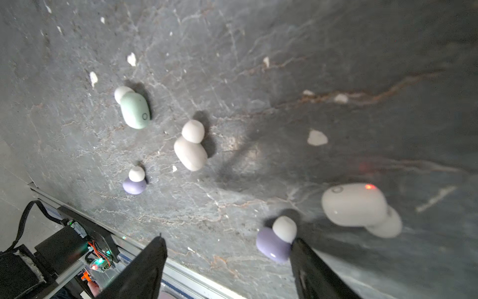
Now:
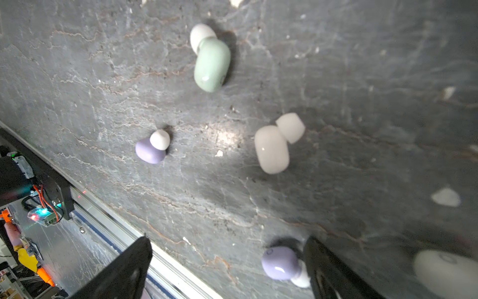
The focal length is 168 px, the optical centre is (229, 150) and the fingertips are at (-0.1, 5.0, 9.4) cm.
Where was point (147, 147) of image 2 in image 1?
[129, 183]
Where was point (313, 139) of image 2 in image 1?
[216, 132]
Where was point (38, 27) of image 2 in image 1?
[54, 127]
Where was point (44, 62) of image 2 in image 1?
[64, 148]
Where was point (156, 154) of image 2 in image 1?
[137, 185]
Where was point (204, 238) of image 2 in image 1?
[200, 242]
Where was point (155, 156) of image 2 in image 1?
[137, 187]
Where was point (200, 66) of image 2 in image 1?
[125, 115]
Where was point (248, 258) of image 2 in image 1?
[233, 248]
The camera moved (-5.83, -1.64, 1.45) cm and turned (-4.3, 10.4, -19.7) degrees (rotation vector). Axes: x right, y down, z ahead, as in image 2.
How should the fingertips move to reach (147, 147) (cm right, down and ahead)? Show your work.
Same point in image 1: (129, 183)
Lens distortion: small
Corrected for the turn = (129, 183) rotated by (4.3, -10.4, 19.7) degrees = (79, 128)
Disparity in x = 79 - 147 = -68 px
Pixels from centre = 79 - 229 = -150 px
Depth = (focal length × move right - pixels from centre × move ahead) / disparity = (168 × (-5.83) - (-150) × 1.45) / (-68) = (-979.44 - (-217.5)) / (-68) = -761.94 / (-68) = 11.2 cm
Right of the camera = (x - centre x) × depth / focal length = (147 - 229) × 11.2 / 168 = -5.5 cm
Down from the camera = (y - centre y) × depth / focal length = (147 - 150) × 11.2 / 168 = -0.2 cm
Offset = (right, down, depth) - fingertips = (-5.5, -0.2, 11.2) - (-0.1, 5.0, 9.4) = (-5.4, -5.2, 1.8) cm
Between the fingers? no
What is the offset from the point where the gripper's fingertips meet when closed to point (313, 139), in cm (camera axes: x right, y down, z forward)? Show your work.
Same point in image 1: (216, 132)
Lens distortion: small
Corrected for the turn = (216, 132) rotated by (4.3, -10.4, 19.7) degrees = (194, 110)
Disparity in x = 194 - 313 = -119 px
Pixels from centre = 194 - 229 = -35 px
Depth = (focal length × move right - pixels from centre × move ahead) / disparity = (168 × (-5.83) - (-35) × 1.45) / (-119) = (-979.44 - (-50.75)) / (-119) = -928.69 / (-119) = 7.8 cm
Right of the camera = (x - centre x) × depth / focal length = (313 - 229) × 7.8 / 168 = 3.9 cm
Down from the camera = (y - centre y) × depth / focal length = (139 - 150) × 7.8 / 168 = -0.5 cm
Offset = (right, down, depth) - fingertips = (3.9, -0.5, 7.8) - (-0.1, 5.0, 9.4) = (4.0, -5.5, -1.6) cm
Between the fingers? no
